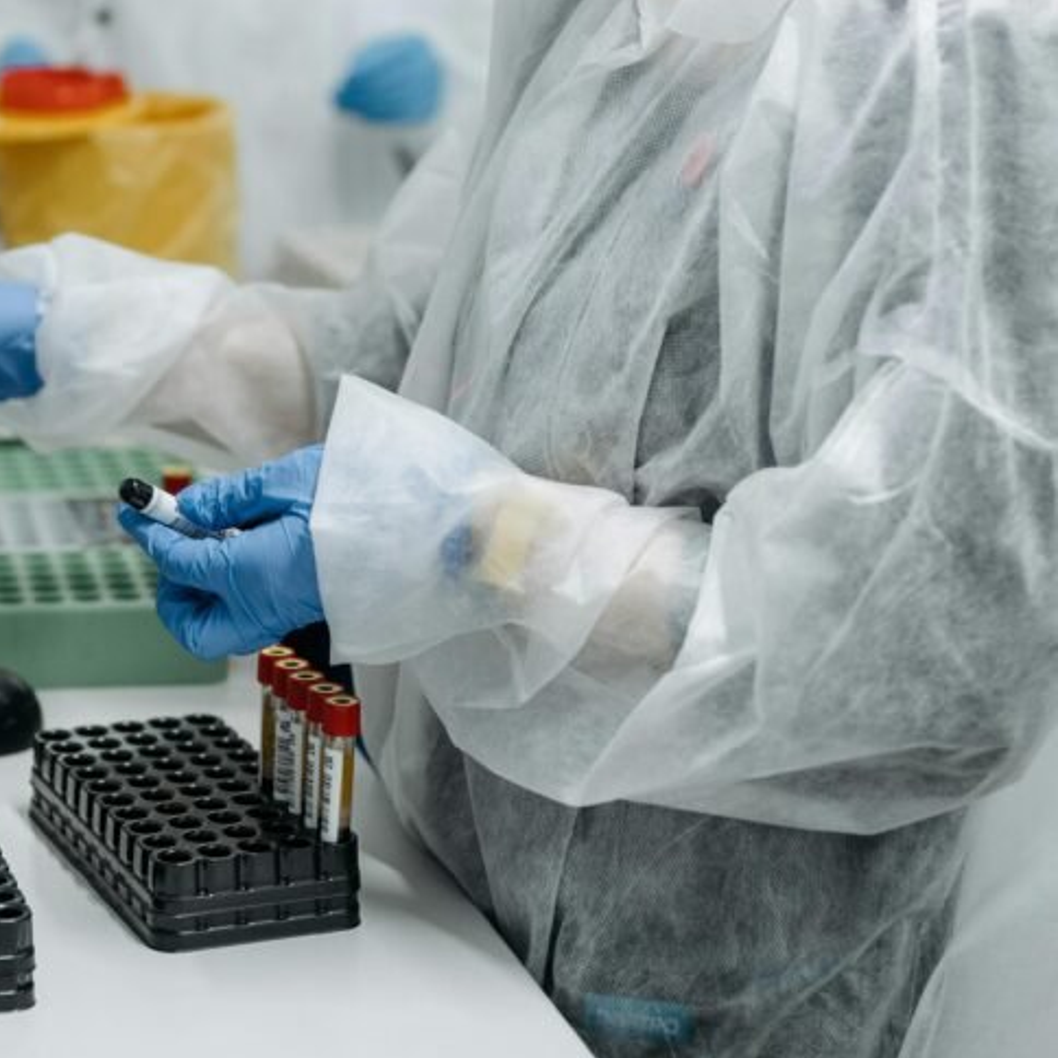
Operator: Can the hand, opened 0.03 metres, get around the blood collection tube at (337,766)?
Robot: yes
